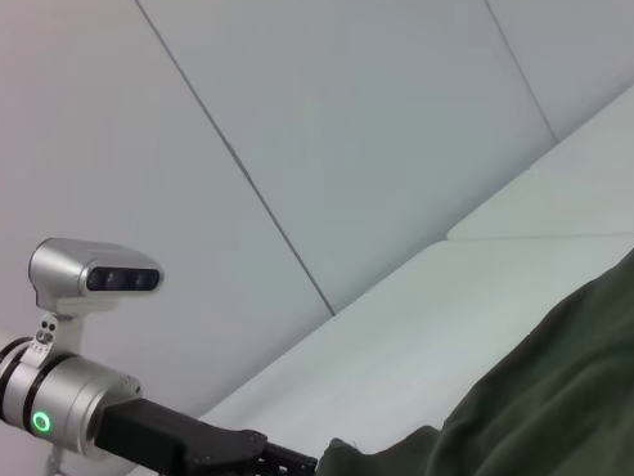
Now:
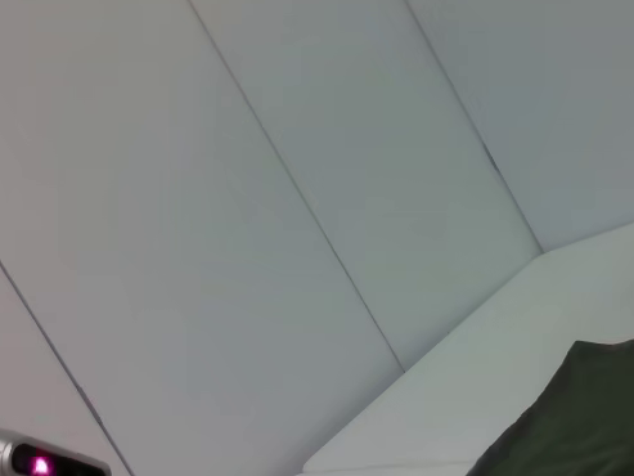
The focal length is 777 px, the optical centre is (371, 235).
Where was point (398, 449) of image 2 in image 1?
[551, 219]
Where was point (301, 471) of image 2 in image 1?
[445, 238]
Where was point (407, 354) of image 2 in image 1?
[561, 123]
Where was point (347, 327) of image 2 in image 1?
[498, 93]
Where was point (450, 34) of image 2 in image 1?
out of view
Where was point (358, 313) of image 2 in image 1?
[510, 77]
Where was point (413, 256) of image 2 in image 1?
[576, 14]
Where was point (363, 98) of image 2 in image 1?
out of view
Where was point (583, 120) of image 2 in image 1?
out of view
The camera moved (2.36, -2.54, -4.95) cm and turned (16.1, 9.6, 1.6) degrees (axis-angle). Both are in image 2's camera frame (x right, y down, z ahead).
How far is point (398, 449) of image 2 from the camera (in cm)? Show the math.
Match in image 1: (551, 219)
Lens distortion: small
Without the rotation = (551, 219) rotated by (-16.1, -9.6, -1.6) degrees = (423, 437)
Disparity in x = 423 - 398 = 25 px
Pixels from centre = 423 - 371 = 52 px
Depth = (focal length * move right - pixels from centre * move ahead) / disparity = (777 * 2.36 - 52 * (-4.95)) / 25 = (1833.72 - (-257.4)) / 25 = 2091.12 / 25 = 83.6 cm
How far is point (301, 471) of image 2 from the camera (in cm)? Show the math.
Match in image 1: (445, 238)
Lens distortion: small
Without the rotation = (445, 238) rotated by (-16.1, -9.6, -1.6) degrees = (317, 462)
Disparity in x = 317 - 301 = 16 px
Pixels from centre = 317 - 371 = -54 px
Depth = (focal length * move right - pixels from centre * move ahead) / disparity = (777 * 2.36 - (-54) * (-4.95)) / 16 = (1833.72 - 267.3) / 16 = 1566.42 / 16 = 97.9 cm
